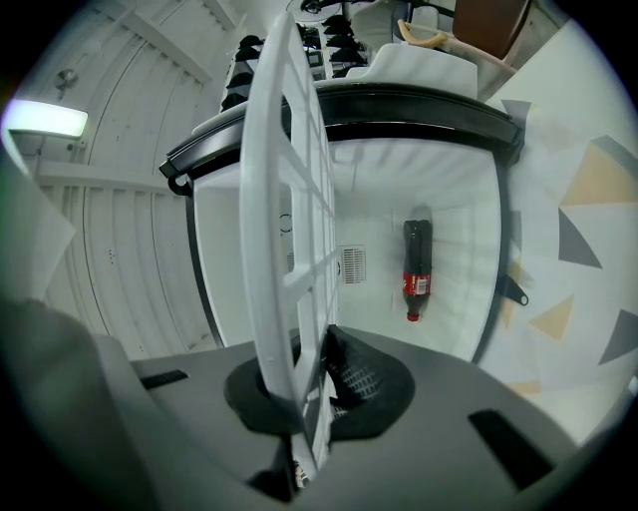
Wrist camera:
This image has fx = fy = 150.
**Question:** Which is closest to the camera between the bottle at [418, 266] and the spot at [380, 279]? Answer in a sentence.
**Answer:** Of the two, the bottle at [418, 266] and the spot at [380, 279], the one nearest the camera is the bottle at [418, 266].

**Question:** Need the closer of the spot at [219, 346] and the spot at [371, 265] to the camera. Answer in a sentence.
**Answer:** Measured from the camera, the closer of the spot at [219, 346] and the spot at [371, 265] is the spot at [219, 346].

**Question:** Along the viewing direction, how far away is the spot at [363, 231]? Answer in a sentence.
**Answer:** From the viewpoint of this photo, the spot at [363, 231] is 33.4 cm away.

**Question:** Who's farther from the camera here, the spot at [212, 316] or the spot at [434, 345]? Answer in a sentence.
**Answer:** Seen from the camera, of the spot at [212, 316] and the spot at [434, 345] the further one is the spot at [434, 345].

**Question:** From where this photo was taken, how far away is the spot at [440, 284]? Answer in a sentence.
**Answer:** The spot at [440, 284] is at a depth of 25.0 cm.

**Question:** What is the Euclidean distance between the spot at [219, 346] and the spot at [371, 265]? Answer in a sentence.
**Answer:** A straight line from the spot at [219, 346] to the spot at [371, 265] would be 34.8 cm long.

